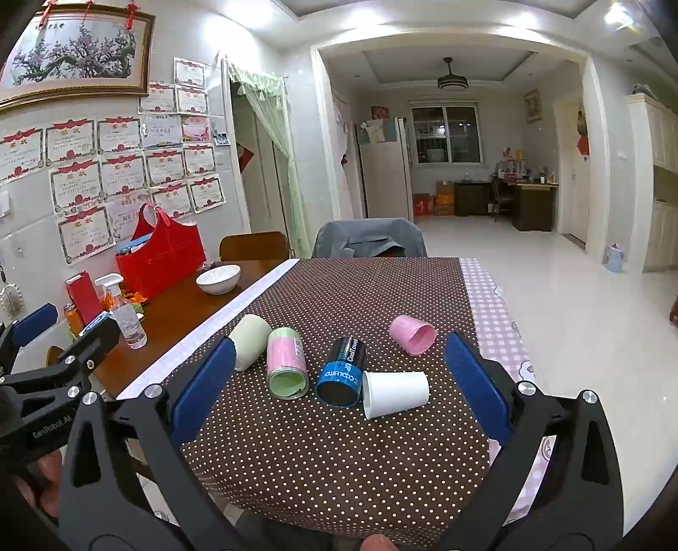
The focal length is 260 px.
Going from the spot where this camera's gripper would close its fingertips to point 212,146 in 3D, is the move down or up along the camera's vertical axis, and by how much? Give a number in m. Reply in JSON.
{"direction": "up", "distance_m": 0.768}

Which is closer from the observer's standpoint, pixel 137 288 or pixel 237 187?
pixel 137 288

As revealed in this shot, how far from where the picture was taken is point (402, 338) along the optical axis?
0.450 m

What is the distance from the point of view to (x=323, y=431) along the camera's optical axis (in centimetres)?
31.9

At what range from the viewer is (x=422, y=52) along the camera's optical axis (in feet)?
8.591

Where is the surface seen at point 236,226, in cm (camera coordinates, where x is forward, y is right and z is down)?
(171.1, -71.8, -24.1)

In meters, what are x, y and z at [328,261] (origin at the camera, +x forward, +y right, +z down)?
(0.979, -0.042, 0.002)

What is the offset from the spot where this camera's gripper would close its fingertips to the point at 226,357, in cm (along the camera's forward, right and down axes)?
(-2.9, -5.0, 0.5)

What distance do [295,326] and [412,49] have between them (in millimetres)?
3727

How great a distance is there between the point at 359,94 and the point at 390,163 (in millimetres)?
1676

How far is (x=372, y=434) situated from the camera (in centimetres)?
30.5

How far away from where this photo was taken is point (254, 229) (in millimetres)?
2649

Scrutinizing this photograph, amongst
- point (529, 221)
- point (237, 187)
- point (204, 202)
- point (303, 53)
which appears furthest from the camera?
point (529, 221)

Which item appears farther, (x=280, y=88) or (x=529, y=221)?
(x=529, y=221)

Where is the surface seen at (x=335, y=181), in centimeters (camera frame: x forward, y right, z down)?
(253.0, -4.4, -79.2)

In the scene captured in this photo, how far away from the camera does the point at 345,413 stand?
0.348 metres

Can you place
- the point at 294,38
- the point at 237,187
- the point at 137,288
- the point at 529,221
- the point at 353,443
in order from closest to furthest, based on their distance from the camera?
the point at 353,443 → the point at 137,288 → the point at 237,187 → the point at 294,38 → the point at 529,221

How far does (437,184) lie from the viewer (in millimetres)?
4700

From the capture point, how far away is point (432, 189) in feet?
15.740

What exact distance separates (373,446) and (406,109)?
17.342ft

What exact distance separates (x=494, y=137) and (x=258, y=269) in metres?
5.075

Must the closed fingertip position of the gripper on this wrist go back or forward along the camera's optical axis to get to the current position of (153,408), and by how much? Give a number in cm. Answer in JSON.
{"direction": "back", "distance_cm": 7.5}

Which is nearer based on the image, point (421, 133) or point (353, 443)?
point (353, 443)

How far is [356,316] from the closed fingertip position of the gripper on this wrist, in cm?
48.7

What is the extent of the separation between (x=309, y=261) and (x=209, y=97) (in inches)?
52.79

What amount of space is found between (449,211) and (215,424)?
4.951m

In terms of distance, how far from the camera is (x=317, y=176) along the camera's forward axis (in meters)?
2.516
